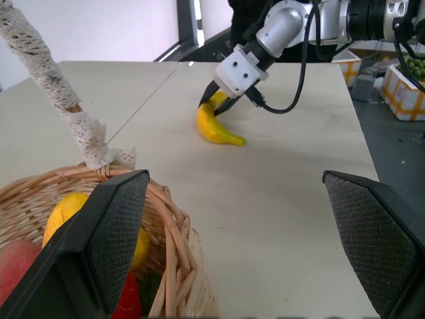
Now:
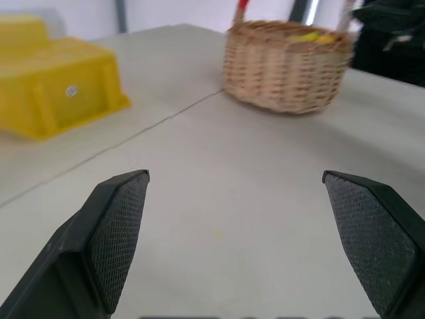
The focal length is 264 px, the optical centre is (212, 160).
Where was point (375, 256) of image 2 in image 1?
on the gripper
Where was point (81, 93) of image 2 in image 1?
out of view
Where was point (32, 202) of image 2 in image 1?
out of view
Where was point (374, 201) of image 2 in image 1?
on the gripper
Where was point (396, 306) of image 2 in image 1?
on the gripper
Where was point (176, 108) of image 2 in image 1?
hidden
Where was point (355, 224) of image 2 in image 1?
on the gripper
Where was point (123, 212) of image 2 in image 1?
on the gripper
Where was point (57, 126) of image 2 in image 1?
out of view
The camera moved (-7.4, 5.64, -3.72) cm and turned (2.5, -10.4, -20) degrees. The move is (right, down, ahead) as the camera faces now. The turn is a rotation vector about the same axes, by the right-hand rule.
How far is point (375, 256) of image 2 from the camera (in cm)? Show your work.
Same point in image 1: it moves with the camera, so can't triangulate
Depth ≈ 7.2 cm
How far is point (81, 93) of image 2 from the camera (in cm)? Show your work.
Same point in image 1: out of view, so can't triangulate
Depth ≈ 34.2 cm
